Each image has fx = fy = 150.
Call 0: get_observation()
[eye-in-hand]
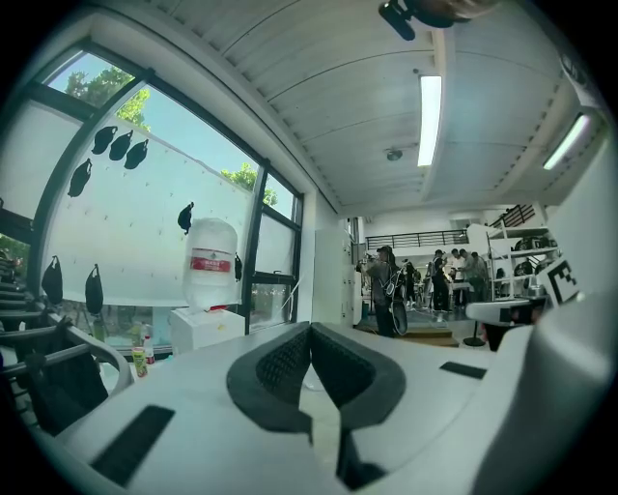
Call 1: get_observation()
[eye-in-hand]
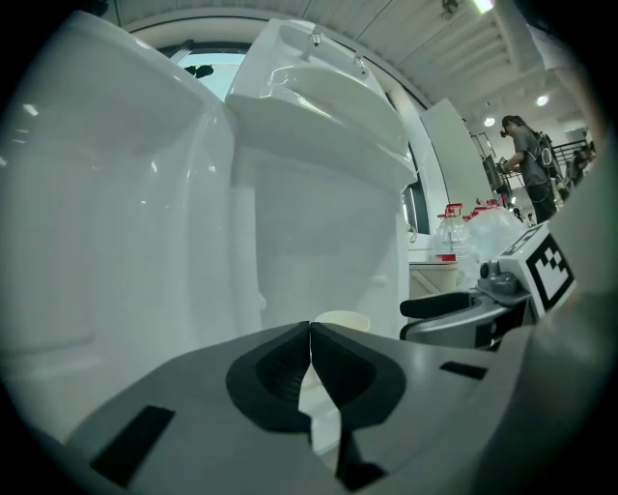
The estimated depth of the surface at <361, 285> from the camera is 0.3m.
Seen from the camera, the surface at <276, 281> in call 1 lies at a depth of 0.3m.
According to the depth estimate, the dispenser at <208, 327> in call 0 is 0.5m from the camera.
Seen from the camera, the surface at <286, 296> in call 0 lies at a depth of 2.1m.
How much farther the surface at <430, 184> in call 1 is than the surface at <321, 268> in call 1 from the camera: 0.9m.
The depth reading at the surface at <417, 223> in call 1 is 1.4m.
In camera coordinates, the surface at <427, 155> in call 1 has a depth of 1.2m.
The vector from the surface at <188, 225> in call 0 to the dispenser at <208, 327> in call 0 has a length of 0.9m.
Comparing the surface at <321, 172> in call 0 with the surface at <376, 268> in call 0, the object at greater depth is the surface at <321, 172> in call 0.
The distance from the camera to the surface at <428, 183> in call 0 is 2.1m.
